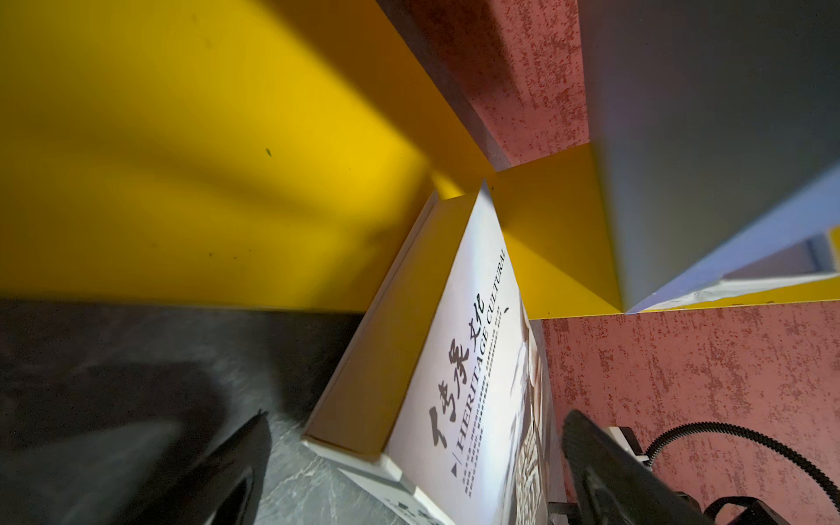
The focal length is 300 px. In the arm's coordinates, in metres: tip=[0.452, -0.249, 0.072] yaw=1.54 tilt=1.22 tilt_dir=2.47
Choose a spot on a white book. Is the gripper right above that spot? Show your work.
White book: at (433, 418)
Spot straight below the gripper: (383, 424)
Error right in the image ≈ 0.025 m
Error up in the image ≈ 0.000 m
Image right, in the arm's axes = (cos(yaw), sin(yaw)) = (cos(1.54), sin(1.54)) = (0.031, 1.000)
Image up, in the arm's axes = (-sin(yaw), cos(yaw)) = (-1.000, 0.031)
Move = error right · image right + error up · image up = 0.025 · (0.031, 1.000) + 0.000 · (-1.000, 0.031) = (0.001, 0.025) m
Goal = tip + move = (0.452, -0.249) + (0.001, 0.025) = (0.453, -0.224) m
Distance to move = √(0.001² + 0.025²) = 0.025 m
Lined up (within 0.02 m)? 0.025 ≥ 0.02, so no
